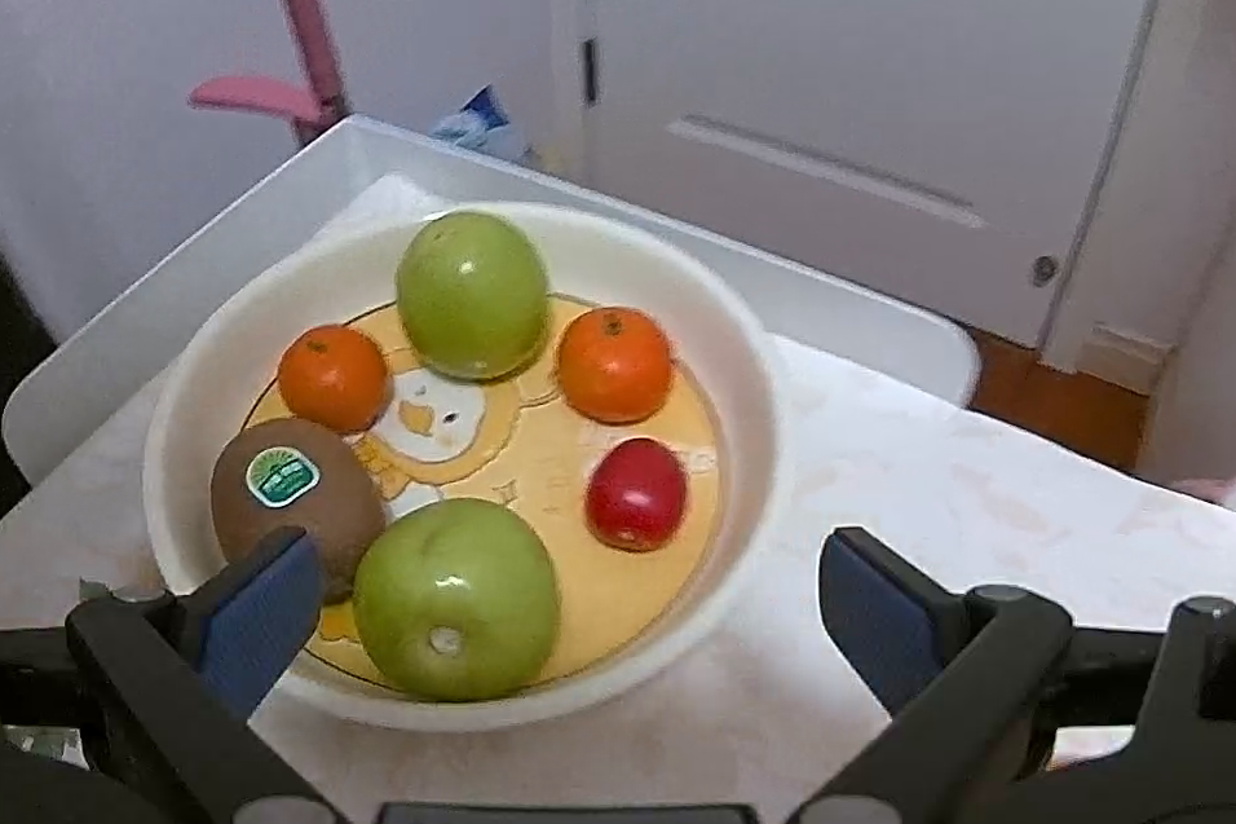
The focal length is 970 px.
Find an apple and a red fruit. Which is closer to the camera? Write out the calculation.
Apple: at (454, 595), depth ≈ 22.9 cm
Red fruit: at (640, 485), depth ≈ 27.5 cm
Compare the depths: 22.9 < 27.5
Closer: apple
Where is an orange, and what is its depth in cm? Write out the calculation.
Location: (612, 351)
Opposite edges: (556, 365), (672, 365)
Apparent size = 672 - 556 = 116 px
Physical size ≈ 3.8 cm
Depth = focal length · physical size / apparent size = 970 · 3.8 / 116 = 31.8 cm
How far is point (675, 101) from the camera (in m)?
1.41
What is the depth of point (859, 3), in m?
1.14
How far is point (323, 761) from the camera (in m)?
0.24
